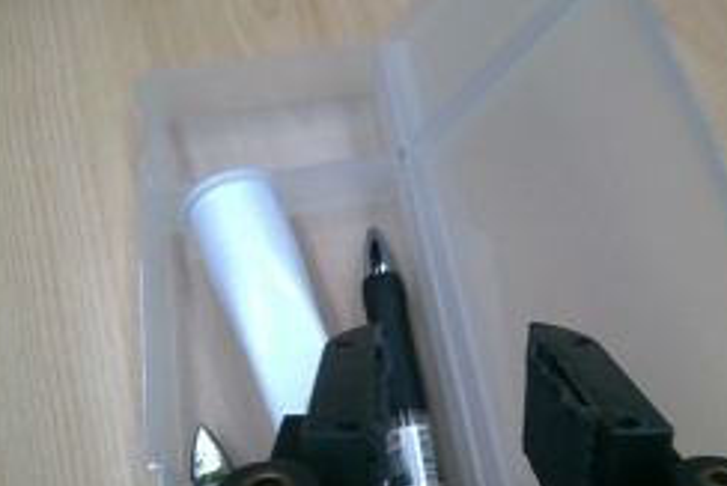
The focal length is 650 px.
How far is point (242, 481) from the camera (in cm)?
6.9
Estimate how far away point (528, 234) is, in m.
0.189
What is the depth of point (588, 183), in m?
0.196
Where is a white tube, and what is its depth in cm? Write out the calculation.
Location: (254, 287)
Edge pixels: (225, 309), (305, 277)
Size in pixels = √((305 - 225)² + (309 - 277)²) = 86 px
True size ≈ 2.2 cm
Depth = focal length × true size / size in pixels = 650 × 2.2 / 86 = 16.6 cm
